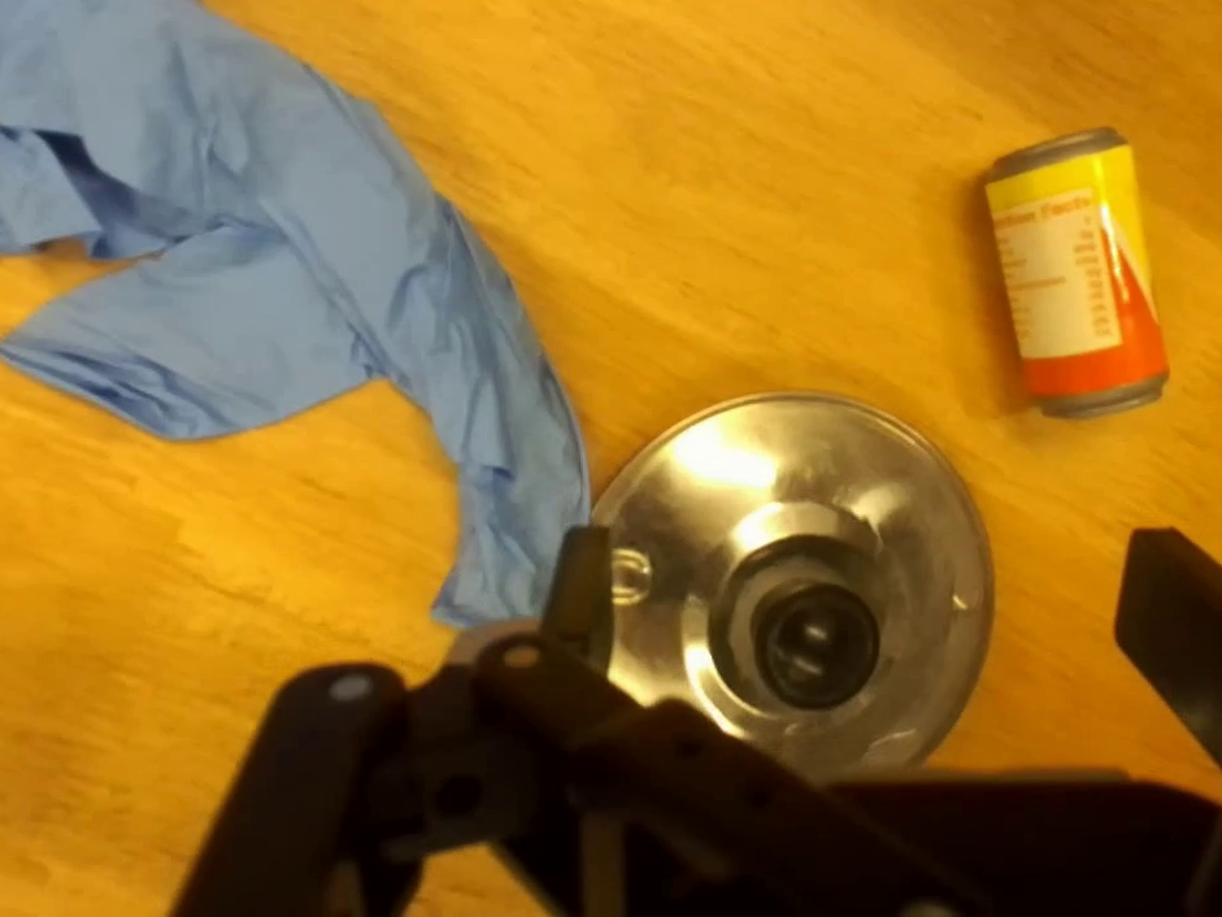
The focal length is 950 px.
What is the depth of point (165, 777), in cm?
18.6
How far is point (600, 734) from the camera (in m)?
0.09
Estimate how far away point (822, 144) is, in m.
0.20
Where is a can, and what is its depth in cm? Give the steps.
Location: (1075, 274)
Opposite edges: (1051, 140), (1108, 413)
Size in the image = sqrt((1108 - 1051)^2 + (413 - 140)^2) = 279 px
True size: about 5.5 cm
Distance = focal length * true size / size in the image = 950 * 5.5 / 279 = 18.7 cm
